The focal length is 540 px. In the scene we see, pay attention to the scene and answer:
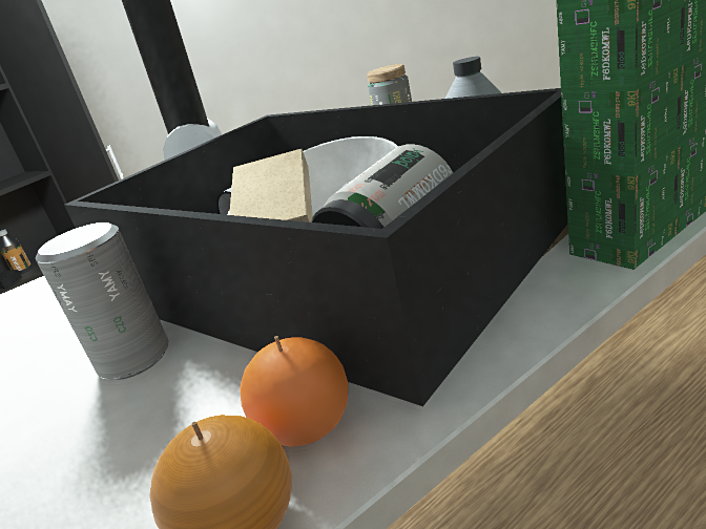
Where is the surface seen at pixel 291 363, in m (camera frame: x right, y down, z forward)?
(-0.036, 0.058, 0.317)

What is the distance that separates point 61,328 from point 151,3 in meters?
0.391

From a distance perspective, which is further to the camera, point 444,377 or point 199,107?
point 199,107

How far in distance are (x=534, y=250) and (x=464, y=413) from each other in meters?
0.183

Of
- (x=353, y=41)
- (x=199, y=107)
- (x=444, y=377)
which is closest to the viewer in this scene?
(x=444, y=377)

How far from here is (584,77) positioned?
0.396 metres

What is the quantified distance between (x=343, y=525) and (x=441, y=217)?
0.184 metres

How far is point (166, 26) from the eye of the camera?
65.2cm

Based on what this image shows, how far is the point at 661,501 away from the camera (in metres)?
1.001

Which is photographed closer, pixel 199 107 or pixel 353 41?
pixel 199 107

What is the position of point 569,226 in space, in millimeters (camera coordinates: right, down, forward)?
(181, -32, 463)

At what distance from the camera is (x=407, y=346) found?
0.328 meters

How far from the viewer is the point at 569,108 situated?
1.364 feet

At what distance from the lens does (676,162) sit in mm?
434

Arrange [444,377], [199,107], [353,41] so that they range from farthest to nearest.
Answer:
[353,41]
[199,107]
[444,377]

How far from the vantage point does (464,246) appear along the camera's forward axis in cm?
36.5

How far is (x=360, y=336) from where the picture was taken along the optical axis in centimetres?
35.0

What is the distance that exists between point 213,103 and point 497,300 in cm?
263.0

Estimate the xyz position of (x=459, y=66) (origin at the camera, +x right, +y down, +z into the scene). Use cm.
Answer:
(11.7, -21.8, 60.4)

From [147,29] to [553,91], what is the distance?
0.470m

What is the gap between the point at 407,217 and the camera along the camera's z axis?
31.2 cm

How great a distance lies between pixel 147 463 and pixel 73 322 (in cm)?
14.4
